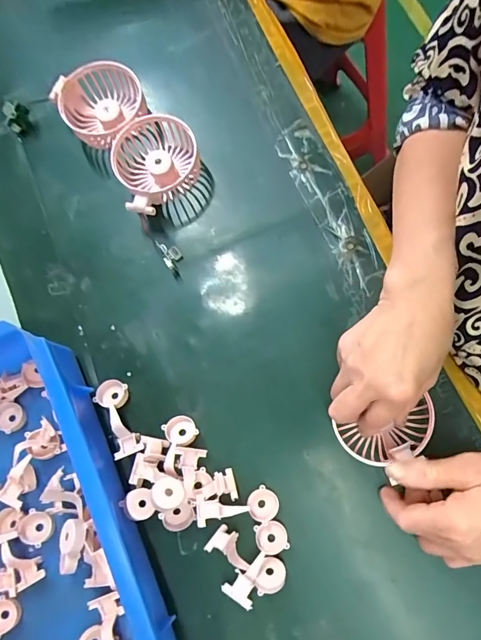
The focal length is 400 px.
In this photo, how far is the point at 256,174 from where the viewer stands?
0.47 meters

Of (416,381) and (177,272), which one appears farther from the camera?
(177,272)

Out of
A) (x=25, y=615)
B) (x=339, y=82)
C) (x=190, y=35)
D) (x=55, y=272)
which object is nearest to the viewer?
(x=25, y=615)

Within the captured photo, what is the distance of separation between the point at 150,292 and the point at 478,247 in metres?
0.31

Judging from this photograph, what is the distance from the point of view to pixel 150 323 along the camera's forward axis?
431 millimetres

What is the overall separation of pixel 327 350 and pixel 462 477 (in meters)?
0.17

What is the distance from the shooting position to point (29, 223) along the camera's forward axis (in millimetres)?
488

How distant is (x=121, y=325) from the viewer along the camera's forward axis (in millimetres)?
441

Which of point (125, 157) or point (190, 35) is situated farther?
point (190, 35)

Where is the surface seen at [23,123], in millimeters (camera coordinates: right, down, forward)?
(-236, -211, 523)

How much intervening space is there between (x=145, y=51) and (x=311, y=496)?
0.65m

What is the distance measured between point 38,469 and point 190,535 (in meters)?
0.16

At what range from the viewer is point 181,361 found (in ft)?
1.35

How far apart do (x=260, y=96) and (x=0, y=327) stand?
1.192ft

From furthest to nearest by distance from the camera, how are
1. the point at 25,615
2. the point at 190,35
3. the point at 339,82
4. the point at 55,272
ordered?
the point at 339,82 → the point at 190,35 → the point at 55,272 → the point at 25,615

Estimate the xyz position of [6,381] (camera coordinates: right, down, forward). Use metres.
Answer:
(-0.223, 0.066, 0.416)

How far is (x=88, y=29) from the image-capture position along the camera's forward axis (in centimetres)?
62.9

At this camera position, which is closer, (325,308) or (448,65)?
(448,65)

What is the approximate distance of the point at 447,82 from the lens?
0.33 m

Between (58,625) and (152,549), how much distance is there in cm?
11.4

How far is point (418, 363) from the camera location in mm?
280

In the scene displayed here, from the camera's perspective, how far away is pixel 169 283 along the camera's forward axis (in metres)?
0.45

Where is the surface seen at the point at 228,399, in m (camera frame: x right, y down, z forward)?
(-0.009, 0.083, 0.395)
